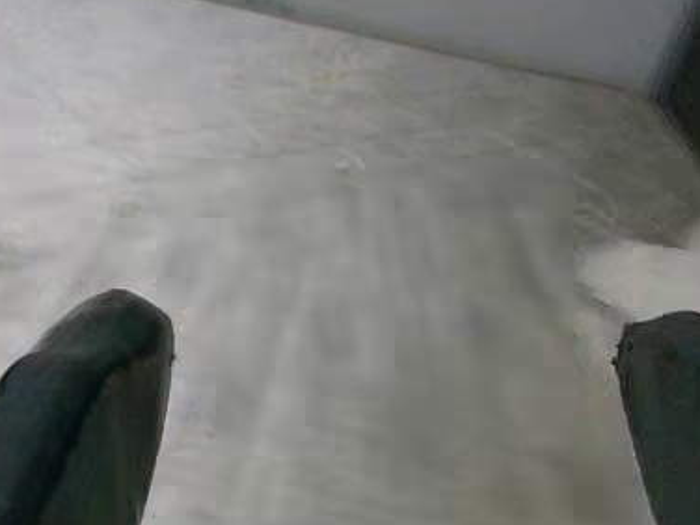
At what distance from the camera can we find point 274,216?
86.9 centimetres

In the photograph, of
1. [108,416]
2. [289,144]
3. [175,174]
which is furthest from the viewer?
[289,144]

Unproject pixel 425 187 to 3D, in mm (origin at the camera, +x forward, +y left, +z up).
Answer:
(1002, -98, 97)

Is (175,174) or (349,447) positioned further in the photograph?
(175,174)

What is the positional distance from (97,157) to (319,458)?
0.50m

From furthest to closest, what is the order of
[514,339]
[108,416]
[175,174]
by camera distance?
[175,174], [514,339], [108,416]

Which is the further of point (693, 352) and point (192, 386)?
point (192, 386)

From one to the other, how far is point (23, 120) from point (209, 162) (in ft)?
0.78

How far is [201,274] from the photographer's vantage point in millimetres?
755

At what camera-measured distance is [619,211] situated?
105.9 cm

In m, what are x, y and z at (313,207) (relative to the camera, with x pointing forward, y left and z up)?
(0.905, 0.043, 0.064)

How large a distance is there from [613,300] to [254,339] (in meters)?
0.33

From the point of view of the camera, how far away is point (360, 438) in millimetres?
618

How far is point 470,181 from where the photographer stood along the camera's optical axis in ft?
3.42

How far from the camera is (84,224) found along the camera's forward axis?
787 millimetres

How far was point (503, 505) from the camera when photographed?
59.3 centimetres

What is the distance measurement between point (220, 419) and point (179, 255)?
0.23 metres

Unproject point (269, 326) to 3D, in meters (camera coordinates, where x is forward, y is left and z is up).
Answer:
(0.710, 0.076, -0.061)

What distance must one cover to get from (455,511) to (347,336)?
8.19 inches

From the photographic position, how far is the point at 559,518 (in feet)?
1.95

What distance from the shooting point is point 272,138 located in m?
1.03

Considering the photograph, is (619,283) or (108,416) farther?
(619,283)
